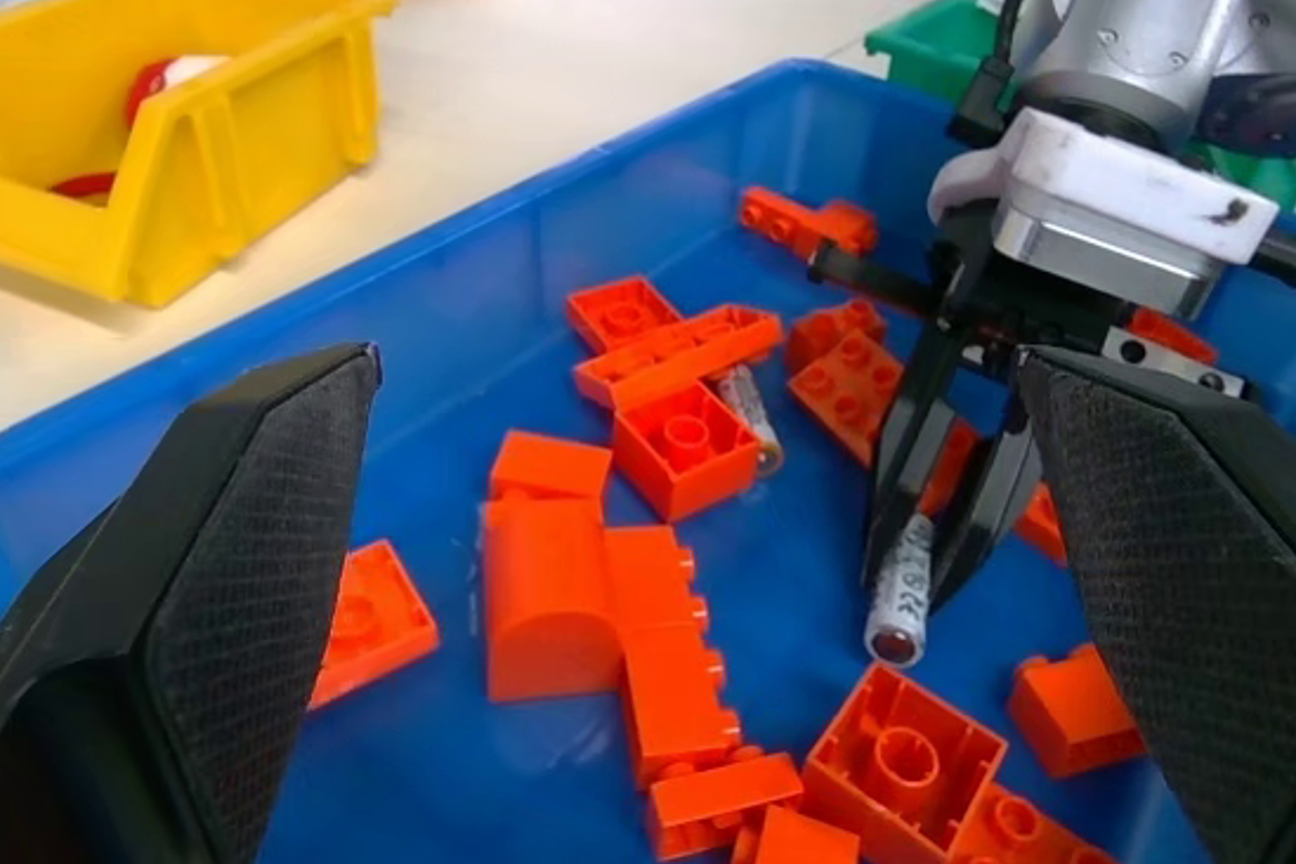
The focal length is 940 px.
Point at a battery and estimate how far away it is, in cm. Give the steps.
Position in the image: (737, 388)
Edge pixels: (729, 372), (778, 469)
Size in pixels = √((778 − 729)² + (469 − 372)²) = 109 px
Real size ≈ 3.4 cm
Depth = focal length × real size / size in pixels = 940 × 3.4 / 109 = 29.3 cm
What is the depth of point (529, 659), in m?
0.201
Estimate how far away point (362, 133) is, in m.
0.395
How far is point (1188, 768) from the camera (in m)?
0.071
